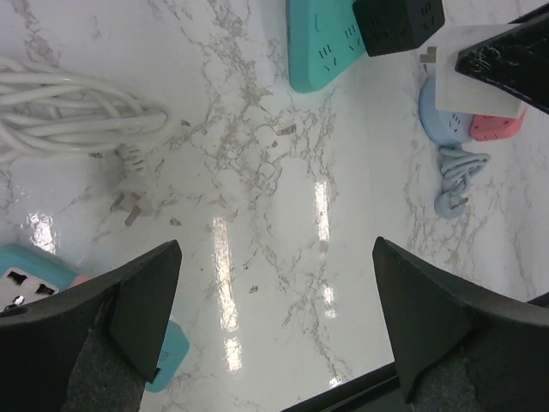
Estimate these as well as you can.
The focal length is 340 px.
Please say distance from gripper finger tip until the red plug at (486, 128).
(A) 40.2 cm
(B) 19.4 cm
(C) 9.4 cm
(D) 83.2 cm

A

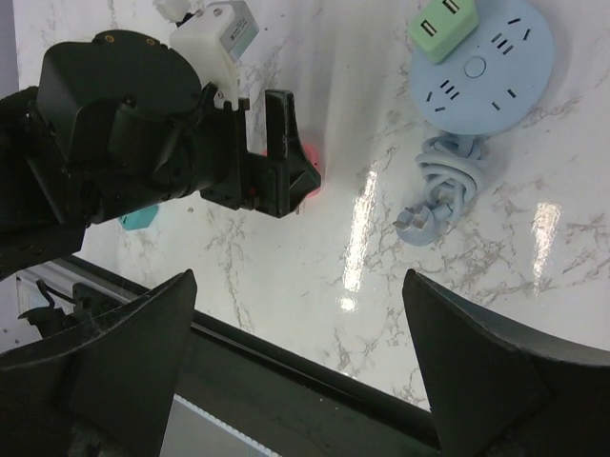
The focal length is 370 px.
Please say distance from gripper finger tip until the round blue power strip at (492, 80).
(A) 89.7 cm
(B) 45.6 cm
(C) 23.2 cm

C

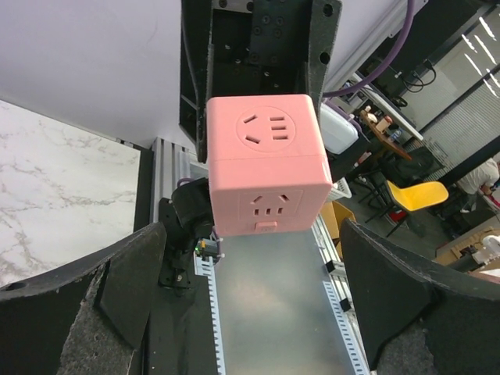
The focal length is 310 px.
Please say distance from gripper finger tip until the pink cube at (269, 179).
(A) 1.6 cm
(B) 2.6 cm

B

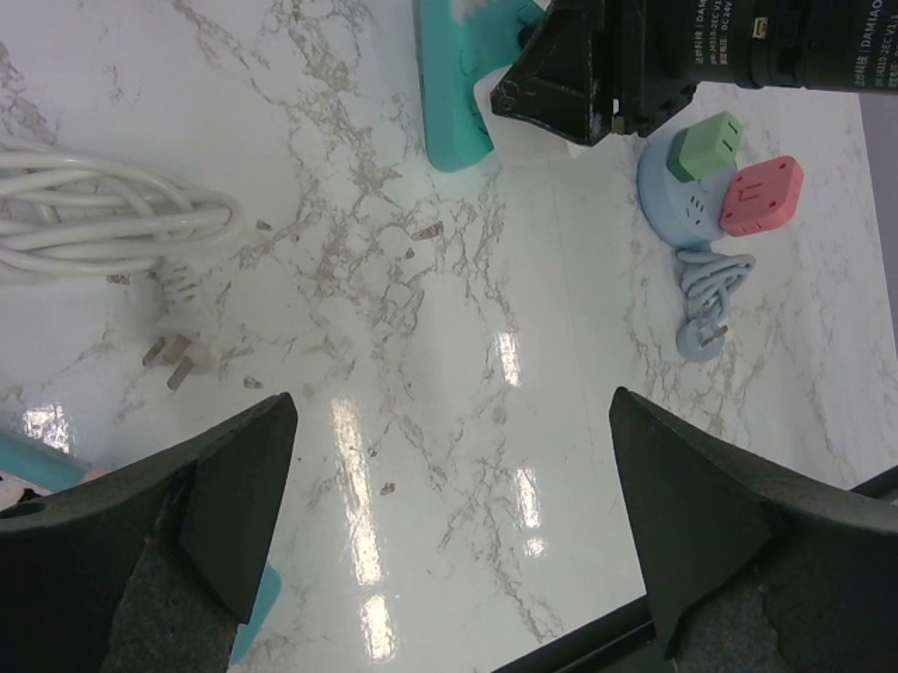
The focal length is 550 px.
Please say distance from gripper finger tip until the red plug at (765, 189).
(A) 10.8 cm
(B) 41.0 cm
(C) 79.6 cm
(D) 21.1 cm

B

